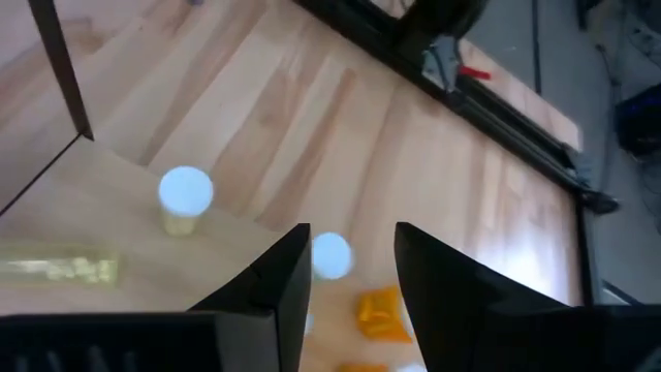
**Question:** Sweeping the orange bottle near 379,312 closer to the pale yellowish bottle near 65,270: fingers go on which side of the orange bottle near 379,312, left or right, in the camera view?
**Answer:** right

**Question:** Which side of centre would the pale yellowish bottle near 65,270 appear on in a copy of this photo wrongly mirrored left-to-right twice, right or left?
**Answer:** left

